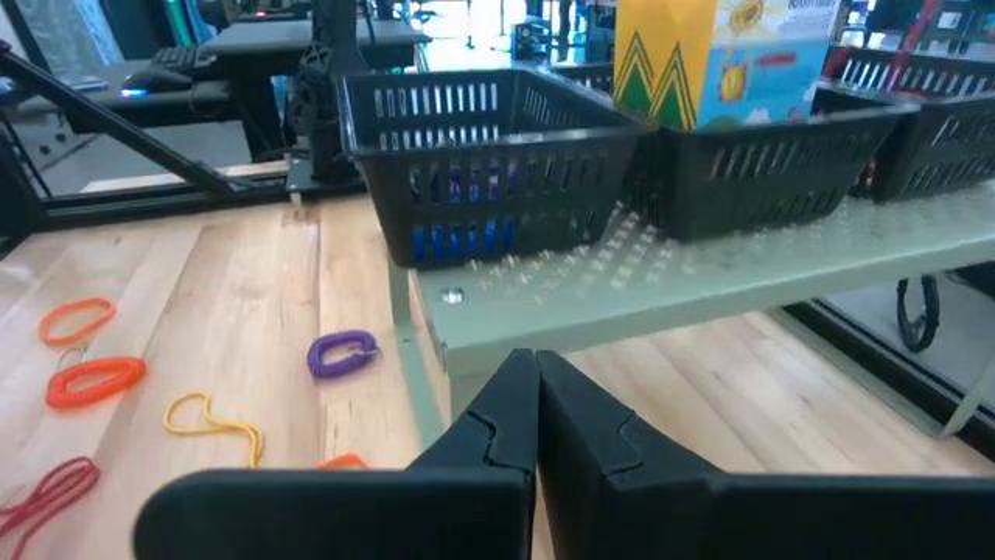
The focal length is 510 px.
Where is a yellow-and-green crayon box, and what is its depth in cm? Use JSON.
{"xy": [720, 59], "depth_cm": 18.6}
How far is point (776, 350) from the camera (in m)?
0.389
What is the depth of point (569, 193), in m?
0.190
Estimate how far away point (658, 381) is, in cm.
36.3
